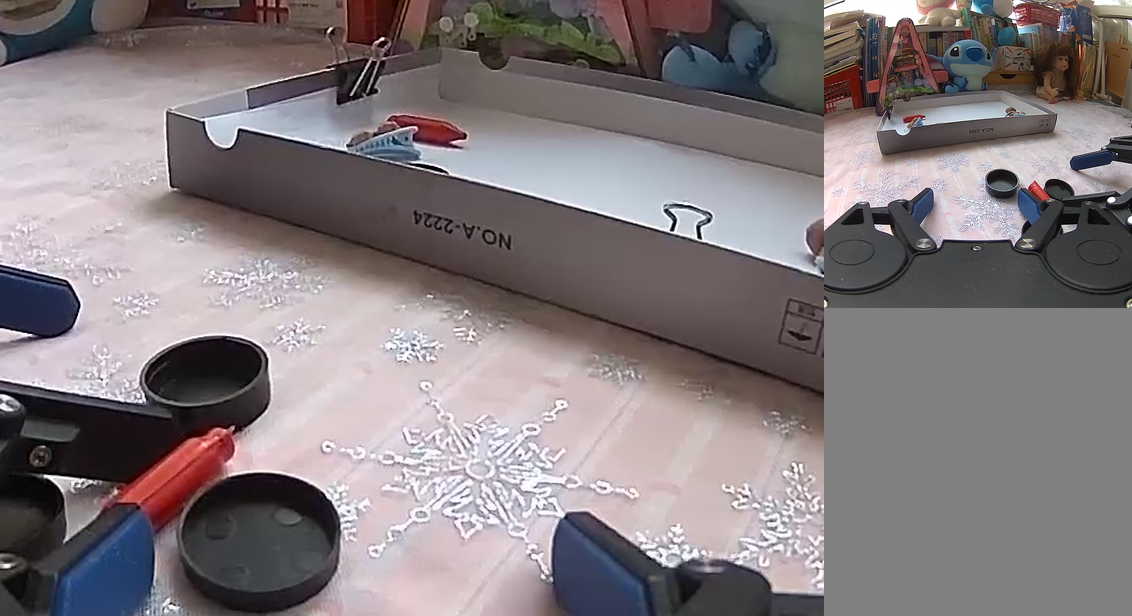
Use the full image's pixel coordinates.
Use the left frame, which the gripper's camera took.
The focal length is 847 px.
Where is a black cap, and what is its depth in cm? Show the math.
Pixel: (260, 541)
Endpoints: (178, 543), (340, 543)
Size in the image = 340 - 178 = 162 px
True size ≈ 3.3 cm
Depth = focal length * true size / size in the image = 847 * 3.3 / 162 = 17.3 cm
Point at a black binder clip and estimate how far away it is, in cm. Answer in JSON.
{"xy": [358, 73], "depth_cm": 43.5}
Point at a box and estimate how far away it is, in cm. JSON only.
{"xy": [551, 265], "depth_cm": 25.7}
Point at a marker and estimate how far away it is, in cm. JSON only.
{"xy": [174, 473], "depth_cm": 17.4}
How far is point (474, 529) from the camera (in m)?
0.18
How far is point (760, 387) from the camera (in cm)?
22.2
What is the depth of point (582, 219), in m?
0.24
